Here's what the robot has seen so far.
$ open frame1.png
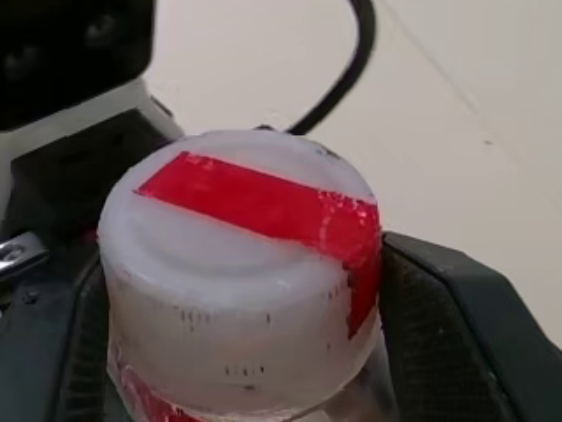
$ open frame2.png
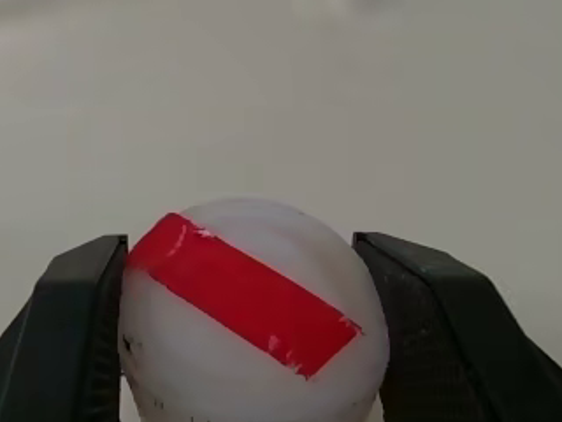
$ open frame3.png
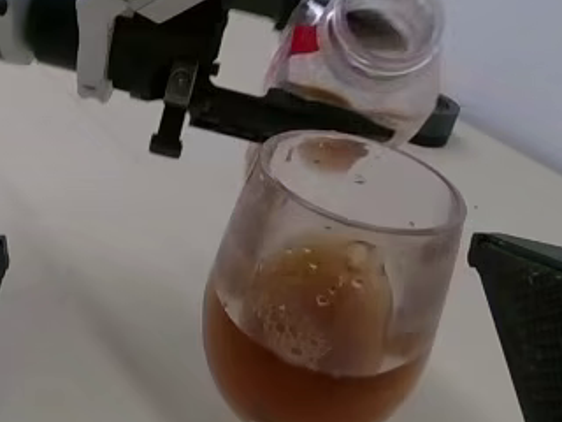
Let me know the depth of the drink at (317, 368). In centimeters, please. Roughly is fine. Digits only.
18
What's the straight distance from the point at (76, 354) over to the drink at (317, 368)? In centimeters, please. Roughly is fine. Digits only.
19
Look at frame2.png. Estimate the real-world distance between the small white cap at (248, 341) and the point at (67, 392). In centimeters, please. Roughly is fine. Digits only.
2
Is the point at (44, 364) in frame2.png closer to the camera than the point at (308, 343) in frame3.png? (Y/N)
Y
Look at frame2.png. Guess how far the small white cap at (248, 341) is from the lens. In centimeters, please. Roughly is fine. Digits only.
8
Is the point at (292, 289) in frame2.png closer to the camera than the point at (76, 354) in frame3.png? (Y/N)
Y
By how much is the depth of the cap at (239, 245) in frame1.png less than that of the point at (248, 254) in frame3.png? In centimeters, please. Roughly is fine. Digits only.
9
